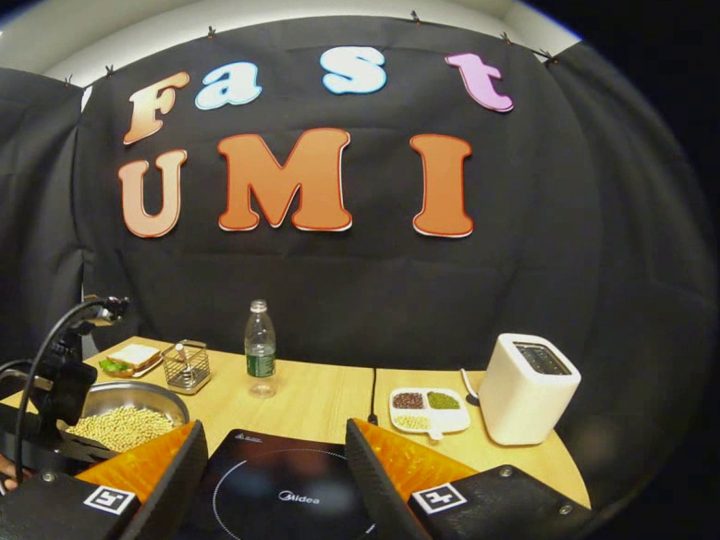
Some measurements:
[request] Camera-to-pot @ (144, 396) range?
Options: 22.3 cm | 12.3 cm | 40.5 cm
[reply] 40.5 cm
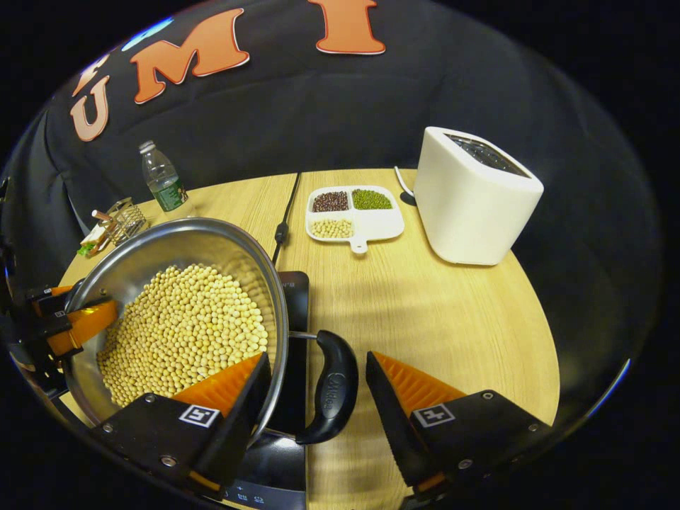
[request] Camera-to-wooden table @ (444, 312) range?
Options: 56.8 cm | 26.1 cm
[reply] 26.1 cm
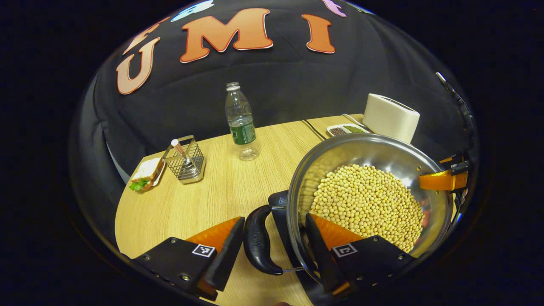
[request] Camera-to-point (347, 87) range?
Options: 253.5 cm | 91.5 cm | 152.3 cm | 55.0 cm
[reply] 55.0 cm
